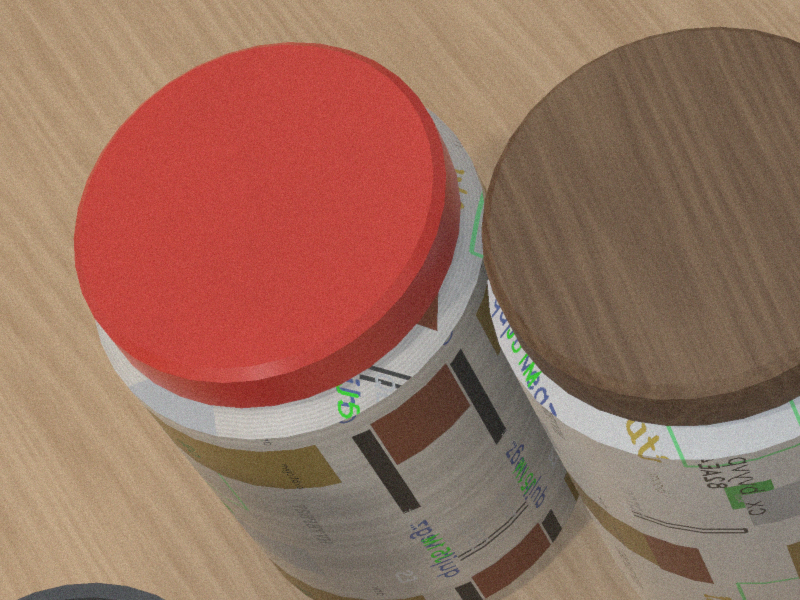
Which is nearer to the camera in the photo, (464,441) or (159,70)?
(464,441)

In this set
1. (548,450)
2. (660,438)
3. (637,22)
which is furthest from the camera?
(637,22)

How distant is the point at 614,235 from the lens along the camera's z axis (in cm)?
47.8

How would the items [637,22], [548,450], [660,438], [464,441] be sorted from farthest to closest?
[637,22] > [548,450] > [464,441] > [660,438]

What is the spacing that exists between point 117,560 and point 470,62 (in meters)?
0.153

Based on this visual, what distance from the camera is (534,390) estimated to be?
1.607 feet

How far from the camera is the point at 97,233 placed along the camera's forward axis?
20.26 inches

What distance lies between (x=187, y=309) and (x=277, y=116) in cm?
4.4

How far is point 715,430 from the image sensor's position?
0.472 meters

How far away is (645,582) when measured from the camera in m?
0.552

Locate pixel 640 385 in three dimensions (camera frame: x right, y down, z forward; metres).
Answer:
(0.042, 0.015, 0.463)

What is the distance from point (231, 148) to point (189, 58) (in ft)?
0.576

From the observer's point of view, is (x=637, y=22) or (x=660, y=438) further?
(x=637, y=22)

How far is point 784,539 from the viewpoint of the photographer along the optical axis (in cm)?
50.6

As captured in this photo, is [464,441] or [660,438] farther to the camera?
[464,441]

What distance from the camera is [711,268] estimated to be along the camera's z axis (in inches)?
18.48

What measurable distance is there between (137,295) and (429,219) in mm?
59

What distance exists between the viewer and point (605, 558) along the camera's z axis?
586 millimetres

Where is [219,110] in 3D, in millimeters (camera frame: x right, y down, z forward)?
(-36, -38, 521)

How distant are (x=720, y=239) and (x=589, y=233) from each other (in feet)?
0.080

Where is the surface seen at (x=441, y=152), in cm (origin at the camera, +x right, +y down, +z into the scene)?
(0.8, -2.8, 50.3)

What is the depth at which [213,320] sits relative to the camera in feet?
1.632

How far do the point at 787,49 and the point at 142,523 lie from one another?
215mm
